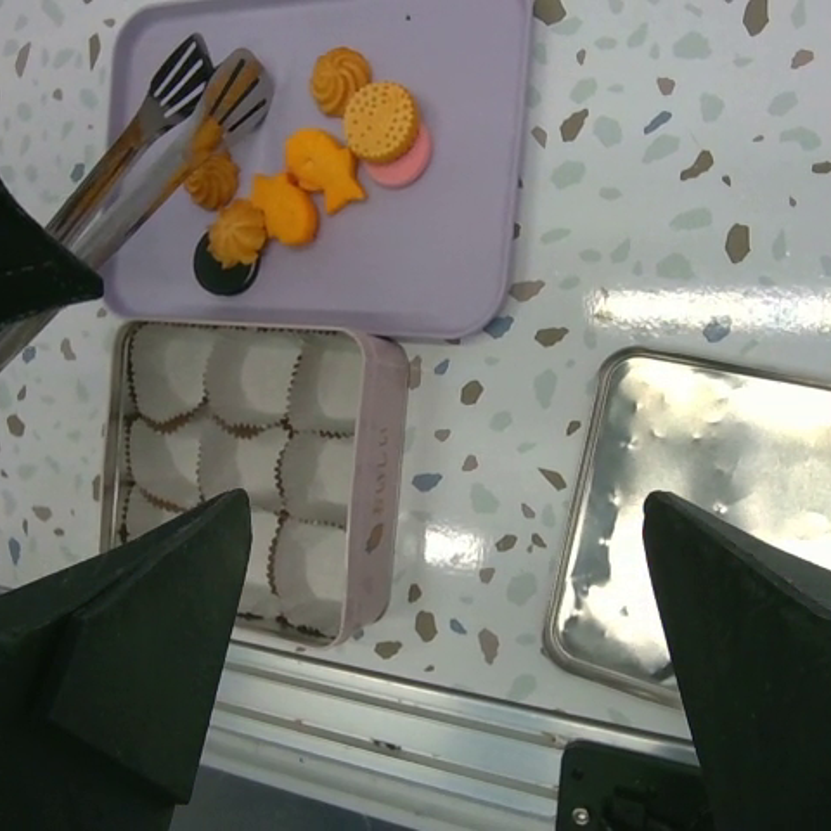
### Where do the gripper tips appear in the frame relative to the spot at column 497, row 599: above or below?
The gripper tips appear above the spot at column 497, row 599 in the frame.

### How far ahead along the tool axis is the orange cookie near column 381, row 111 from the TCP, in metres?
The orange cookie near column 381, row 111: 0.32 metres.

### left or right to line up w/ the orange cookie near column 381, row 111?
Left.

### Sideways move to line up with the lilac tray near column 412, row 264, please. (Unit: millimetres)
Close to 23 millimetres left.

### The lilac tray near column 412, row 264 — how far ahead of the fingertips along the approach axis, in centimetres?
26 centimetres from the fingertips.

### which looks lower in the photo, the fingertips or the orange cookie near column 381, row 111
The fingertips are lower in the photo.

